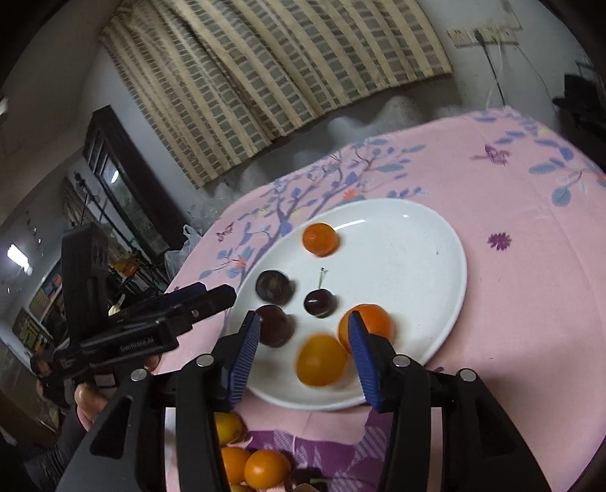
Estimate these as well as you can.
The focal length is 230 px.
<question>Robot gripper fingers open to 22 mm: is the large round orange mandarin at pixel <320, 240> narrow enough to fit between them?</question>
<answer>No</answer>
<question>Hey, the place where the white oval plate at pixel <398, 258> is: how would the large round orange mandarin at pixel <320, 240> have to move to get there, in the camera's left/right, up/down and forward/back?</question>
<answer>Right: 79 mm, down: 23 mm, back: 56 mm</answer>
